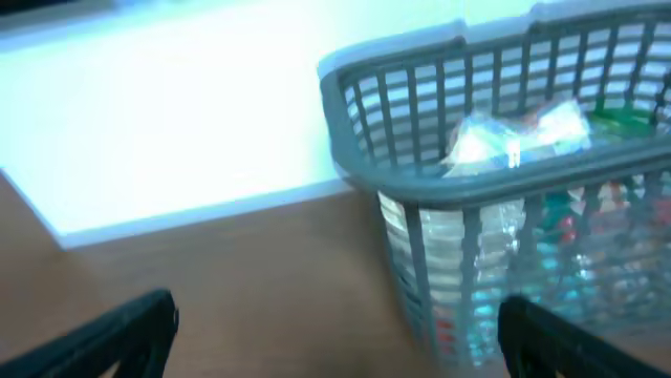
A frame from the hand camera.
1. The spot at pixel (474, 292) and the container @ (493, 188): which of them is farther from the lens?
The spot at pixel (474, 292), by depth.
2. distance camera the spot at pixel (36, 274)
62.6 cm from the camera.
3. What is the distance between the camera and the spot at pixel (379, 336)?
It's about 41.2 cm away.
4. 20 cm — is the spot at pixel (545, 332) closer than that to the camera?
yes
5. Does the spot at pixel (123, 204) lie beyond 44 cm of the camera?
yes
